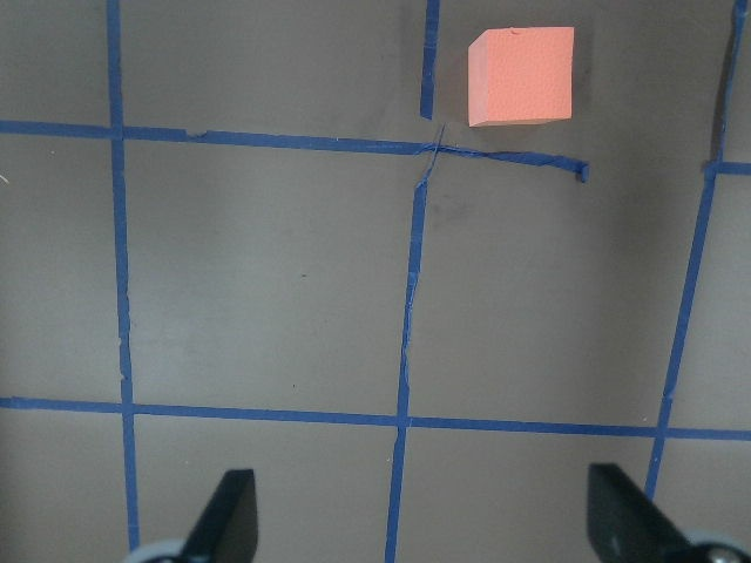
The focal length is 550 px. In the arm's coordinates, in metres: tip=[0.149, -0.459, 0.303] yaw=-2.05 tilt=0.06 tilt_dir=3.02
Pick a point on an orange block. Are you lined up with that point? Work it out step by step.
Orange block: at (520, 65)
Spot straight below the gripper: (387, 294)
Offset right in the image ≈ 0.090 m
Offset up in the image ≈ 0.168 m
Image right, in the arm's axes = (cos(yaw), sin(yaw)) = (cos(-2.05), sin(-2.05)) = (-0.461, -0.887)
Image up, in the arm's axes = (-sin(yaw), cos(yaw)) = (0.887, -0.461)
Move = offset right × image right + offset up × image up = 0.090 × (-0.461, -0.887) + 0.168 × (0.887, -0.461) = (0.108, -0.157) m
New position = tip + move = (0.149, -0.459) + (0.108, -0.157) = (0.257, -0.616) m
Length of the move = √(0.108² + (-0.157)²) = 0.191 m
Lined up (within 0.02 m)? 0.191 ≥ 0.02, so no
